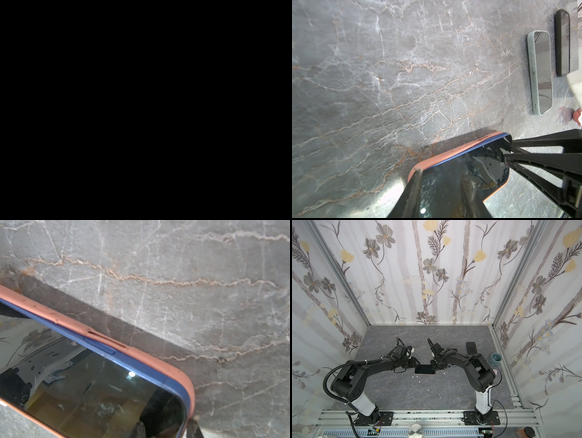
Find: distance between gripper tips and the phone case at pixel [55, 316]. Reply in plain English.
The phone case at pixel [55, 316] sits 3.1 inches from the gripper's fingertips.
